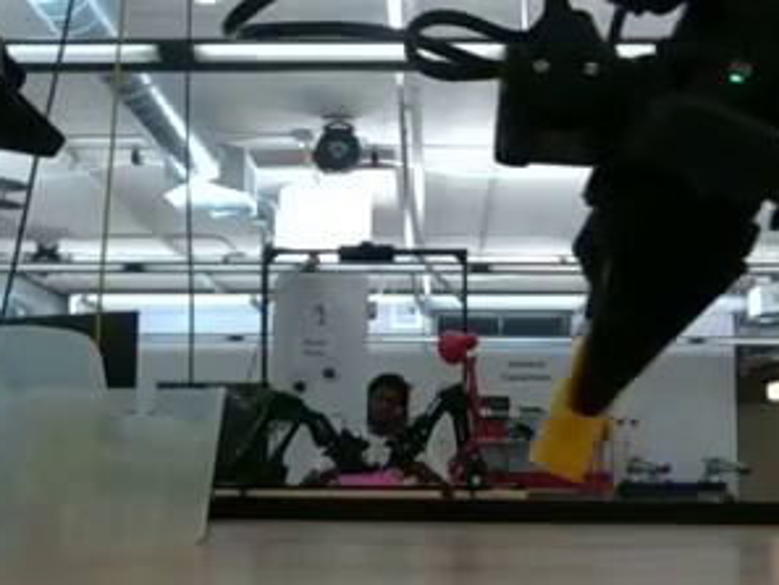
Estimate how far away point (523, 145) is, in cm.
35.3
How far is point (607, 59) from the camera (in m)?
0.319
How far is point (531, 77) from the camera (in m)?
0.310
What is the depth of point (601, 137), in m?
0.335
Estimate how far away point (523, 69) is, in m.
0.311
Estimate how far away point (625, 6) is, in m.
0.347
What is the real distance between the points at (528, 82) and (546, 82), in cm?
0.7
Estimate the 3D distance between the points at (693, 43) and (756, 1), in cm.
2.6
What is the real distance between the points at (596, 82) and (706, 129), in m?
0.067
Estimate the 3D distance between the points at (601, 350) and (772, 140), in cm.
10.0
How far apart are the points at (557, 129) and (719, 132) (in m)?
0.085
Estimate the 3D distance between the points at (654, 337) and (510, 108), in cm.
10.3
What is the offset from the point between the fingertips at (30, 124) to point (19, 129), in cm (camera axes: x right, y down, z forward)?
-1.4, -0.4, 2.0
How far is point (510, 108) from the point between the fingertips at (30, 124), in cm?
19.4
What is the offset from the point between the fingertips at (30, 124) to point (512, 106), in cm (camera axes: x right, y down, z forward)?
19.4, -0.1, -1.8
